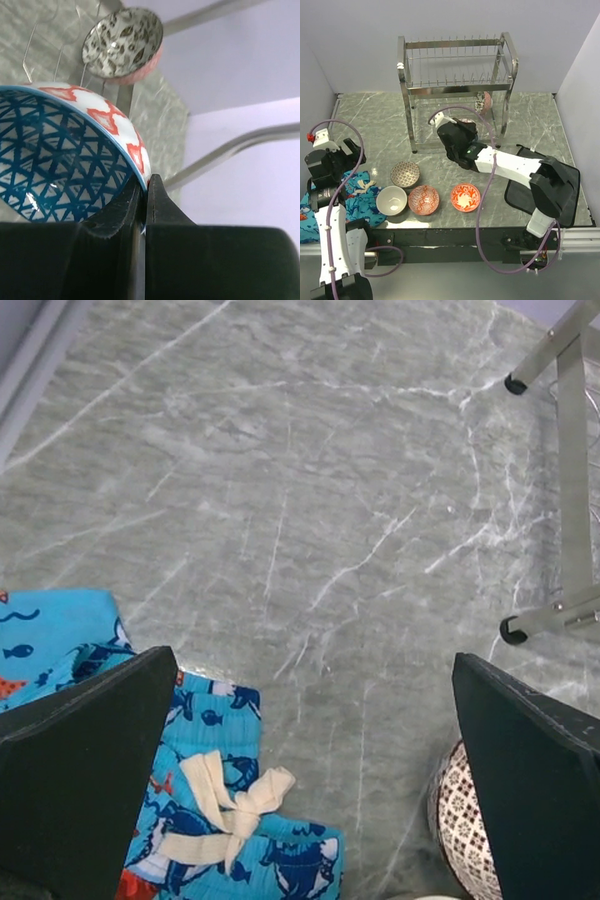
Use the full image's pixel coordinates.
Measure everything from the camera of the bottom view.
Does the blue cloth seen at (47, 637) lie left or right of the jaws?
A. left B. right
A. left

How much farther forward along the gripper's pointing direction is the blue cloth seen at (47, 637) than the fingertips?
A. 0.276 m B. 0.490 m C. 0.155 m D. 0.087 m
D. 0.087 m

